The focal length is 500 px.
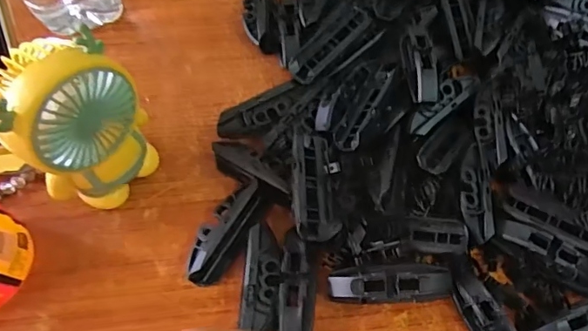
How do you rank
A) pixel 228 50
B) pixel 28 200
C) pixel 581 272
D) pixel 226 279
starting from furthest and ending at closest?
pixel 228 50 > pixel 28 200 > pixel 226 279 > pixel 581 272

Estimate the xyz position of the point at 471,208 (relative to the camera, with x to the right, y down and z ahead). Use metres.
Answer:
(0.111, 0.027, 0.298)

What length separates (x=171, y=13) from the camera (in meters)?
0.442

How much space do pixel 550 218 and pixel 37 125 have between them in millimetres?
285

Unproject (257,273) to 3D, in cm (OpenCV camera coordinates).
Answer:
(-1.9, 6.3, 29.7)

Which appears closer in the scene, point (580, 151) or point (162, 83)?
point (580, 151)

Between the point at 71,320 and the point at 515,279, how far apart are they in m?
0.263

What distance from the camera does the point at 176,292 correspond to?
31.7 cm

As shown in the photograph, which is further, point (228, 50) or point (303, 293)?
point (228, 50)

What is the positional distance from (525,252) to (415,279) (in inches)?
2.82

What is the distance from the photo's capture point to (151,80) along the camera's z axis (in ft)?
1.321

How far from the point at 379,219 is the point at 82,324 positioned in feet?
0.592

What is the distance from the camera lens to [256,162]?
33.5 centimetres

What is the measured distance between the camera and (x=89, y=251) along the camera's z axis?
13.23 inches

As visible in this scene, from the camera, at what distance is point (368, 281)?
282 mm

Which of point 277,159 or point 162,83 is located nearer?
point 277,159

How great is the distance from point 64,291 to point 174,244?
6.5cm

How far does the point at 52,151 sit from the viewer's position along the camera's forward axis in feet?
0.937

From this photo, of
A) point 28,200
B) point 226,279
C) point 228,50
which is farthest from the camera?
point 228,50

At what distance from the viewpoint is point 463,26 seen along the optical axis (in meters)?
0.379

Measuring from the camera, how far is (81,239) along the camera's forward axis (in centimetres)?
34.1

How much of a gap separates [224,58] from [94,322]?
0.674 feet

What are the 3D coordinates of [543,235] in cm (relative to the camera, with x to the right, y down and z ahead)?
(15.3, 4.3, 28.4)
